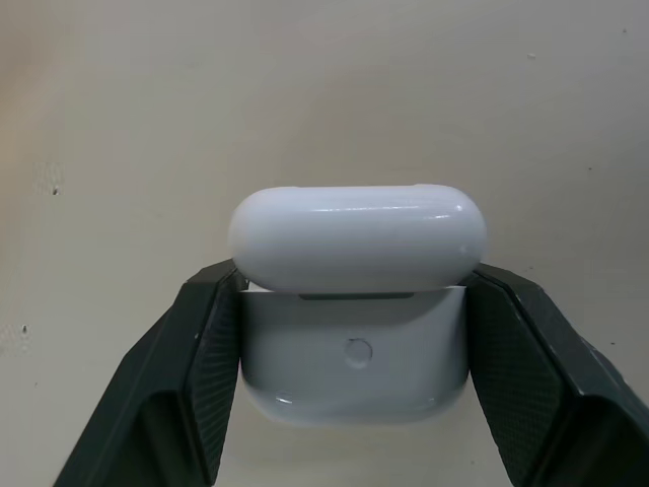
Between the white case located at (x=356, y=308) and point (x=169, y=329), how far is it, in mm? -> 36 mm.
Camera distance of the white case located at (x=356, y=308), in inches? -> 3.2 in.
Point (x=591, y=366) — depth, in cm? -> 5.9 cm.
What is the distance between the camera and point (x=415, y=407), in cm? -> 8.2 cm.
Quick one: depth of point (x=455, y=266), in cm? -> 7.3 cm.
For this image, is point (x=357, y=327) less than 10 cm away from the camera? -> Yes.
